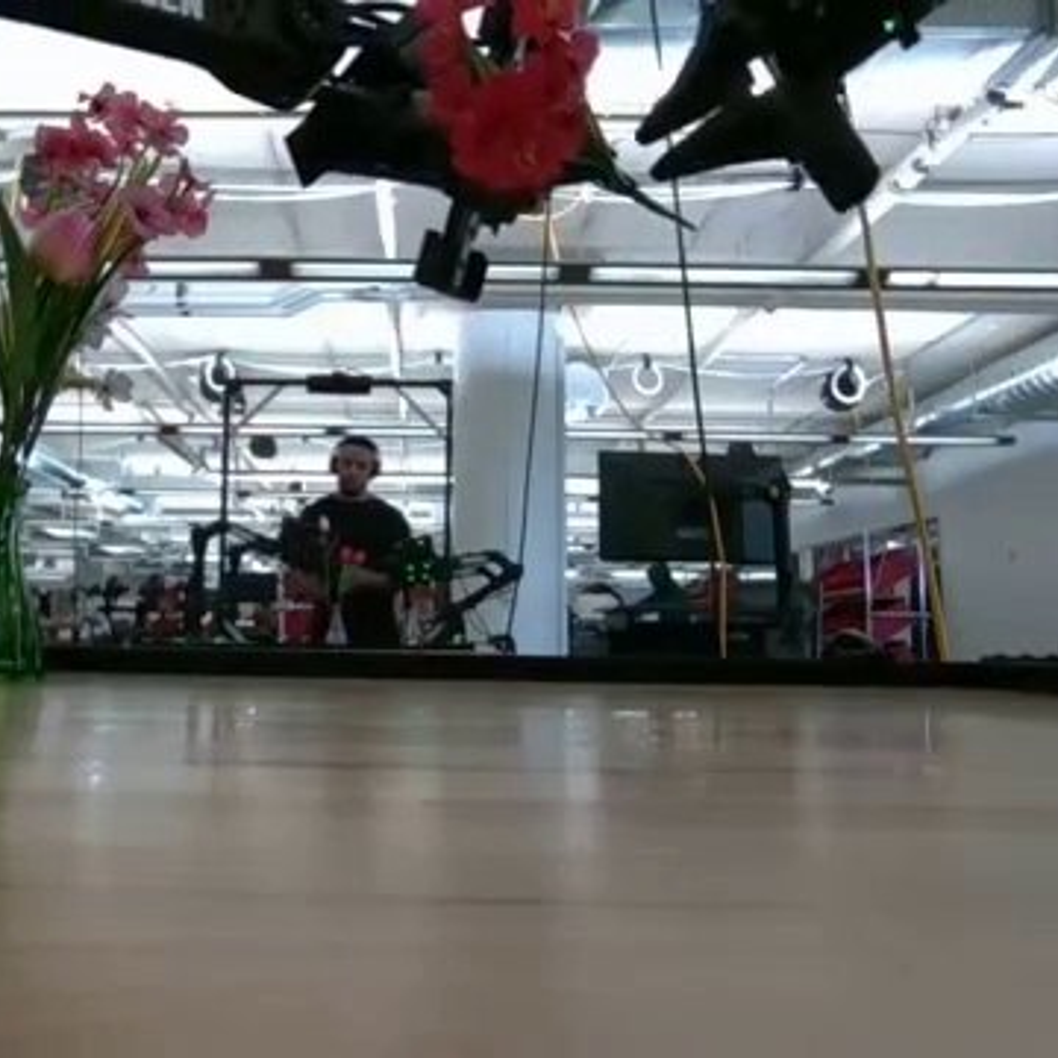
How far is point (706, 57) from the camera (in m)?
0.537
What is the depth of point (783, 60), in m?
0.499
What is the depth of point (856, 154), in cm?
46.6
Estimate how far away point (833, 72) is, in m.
0.501
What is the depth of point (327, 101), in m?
0.620
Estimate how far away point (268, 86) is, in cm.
62.1
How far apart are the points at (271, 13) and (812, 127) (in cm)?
32.3
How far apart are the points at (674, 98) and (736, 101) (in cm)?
5.4
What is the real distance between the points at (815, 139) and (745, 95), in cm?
5.7
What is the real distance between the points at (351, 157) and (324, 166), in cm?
3.2
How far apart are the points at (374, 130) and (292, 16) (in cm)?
8.1
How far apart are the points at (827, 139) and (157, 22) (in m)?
0.378
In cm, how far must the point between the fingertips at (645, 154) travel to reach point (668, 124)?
2.2
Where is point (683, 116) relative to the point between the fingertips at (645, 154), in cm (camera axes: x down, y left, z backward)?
-2.2, -2.2, 0.2
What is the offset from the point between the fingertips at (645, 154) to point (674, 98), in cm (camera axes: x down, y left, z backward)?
-2.7, -1.3, 1.4
